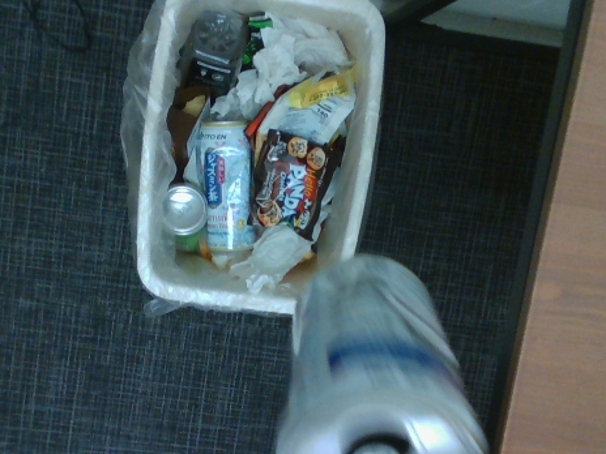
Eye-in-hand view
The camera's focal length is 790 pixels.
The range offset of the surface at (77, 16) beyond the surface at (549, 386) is 22 inches.
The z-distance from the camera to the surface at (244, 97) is 35 inches.
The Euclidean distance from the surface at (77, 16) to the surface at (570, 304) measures 31 inches.
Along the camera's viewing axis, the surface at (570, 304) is 18 inches out.
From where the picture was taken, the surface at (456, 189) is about 45 inches away.
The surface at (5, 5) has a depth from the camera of 40 inches.
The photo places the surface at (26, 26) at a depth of 40 inches.
